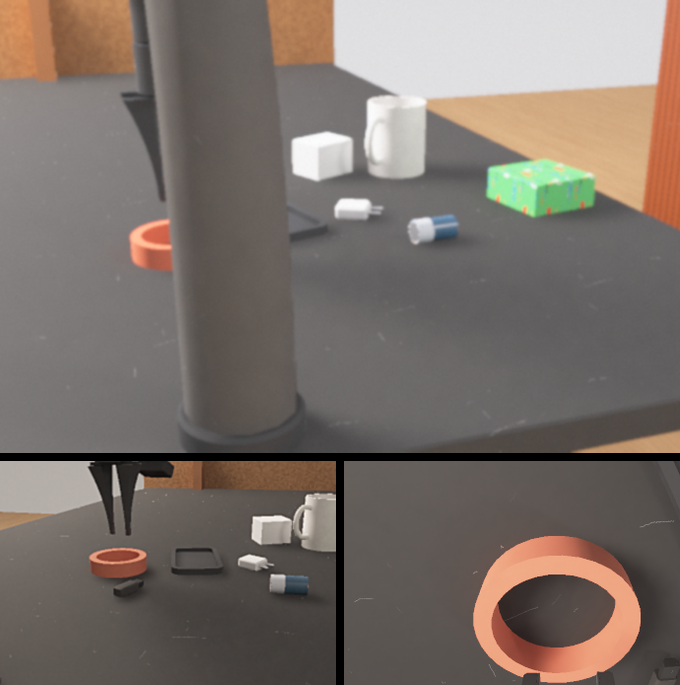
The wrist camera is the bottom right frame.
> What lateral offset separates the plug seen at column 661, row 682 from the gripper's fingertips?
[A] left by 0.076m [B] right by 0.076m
B
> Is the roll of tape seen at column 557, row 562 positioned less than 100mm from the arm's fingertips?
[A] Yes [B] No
A
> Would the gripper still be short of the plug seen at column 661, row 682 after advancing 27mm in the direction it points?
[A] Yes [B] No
A
